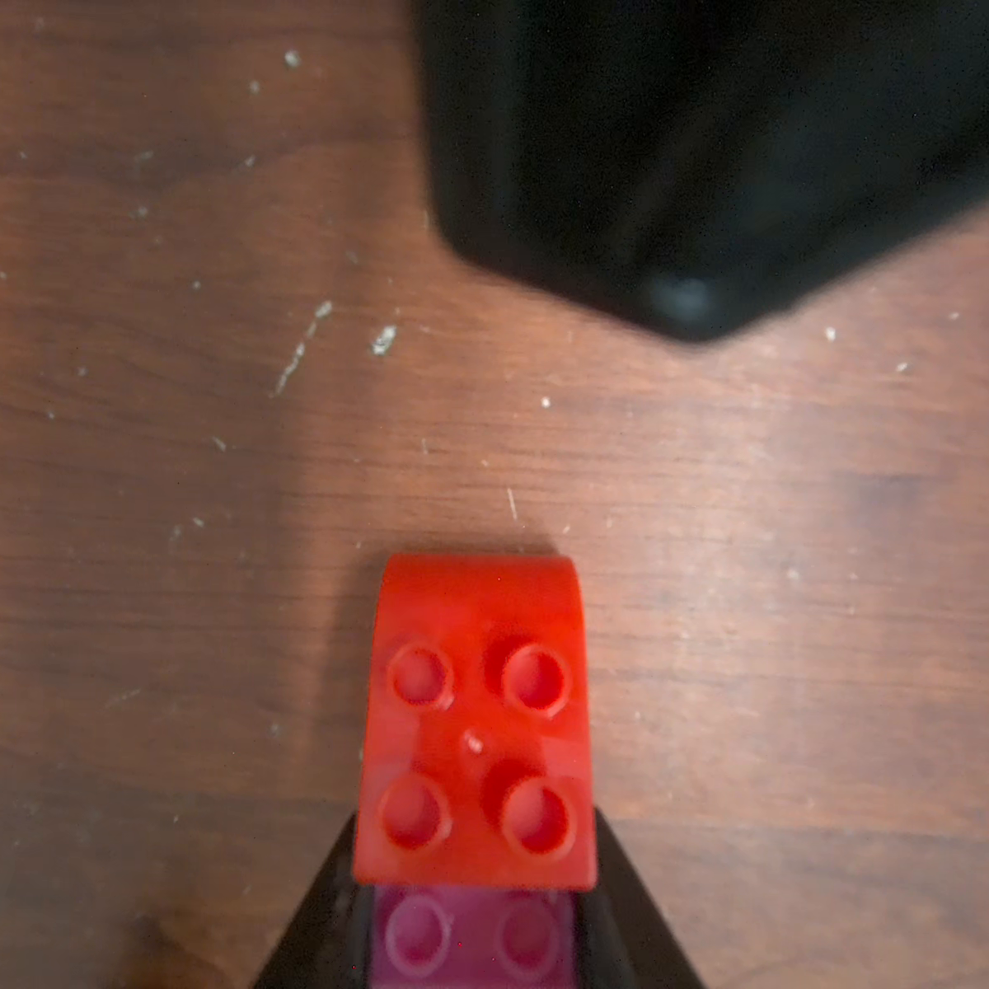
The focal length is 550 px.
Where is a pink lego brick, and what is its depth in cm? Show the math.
Location: (450, 935)
Edge pixels: (372, 937), (574, 937)
Span in pixels = 574 - 372 = 202 px
True span: about 2.5 cm
Depth = focal length * true span / span in pixels = 550 * 2.5 / 202 = 6.8 cm
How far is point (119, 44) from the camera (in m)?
0.099
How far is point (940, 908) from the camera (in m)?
0.117
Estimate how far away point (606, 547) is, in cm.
10.8
